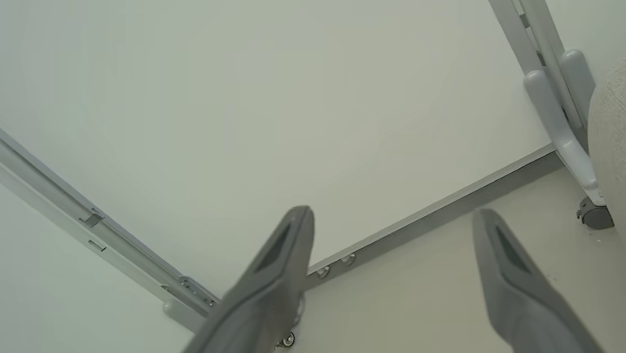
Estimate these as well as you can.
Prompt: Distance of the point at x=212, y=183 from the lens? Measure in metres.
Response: 0.970 metres

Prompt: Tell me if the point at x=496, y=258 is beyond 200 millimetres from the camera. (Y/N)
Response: N

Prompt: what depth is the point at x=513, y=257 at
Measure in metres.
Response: 0.083 metres

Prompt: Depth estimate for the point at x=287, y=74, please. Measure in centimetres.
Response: 80.1 centimetres

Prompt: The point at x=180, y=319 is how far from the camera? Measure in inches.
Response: 40.6 inches

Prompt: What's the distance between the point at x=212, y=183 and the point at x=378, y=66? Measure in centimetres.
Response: 46.8 centimetres

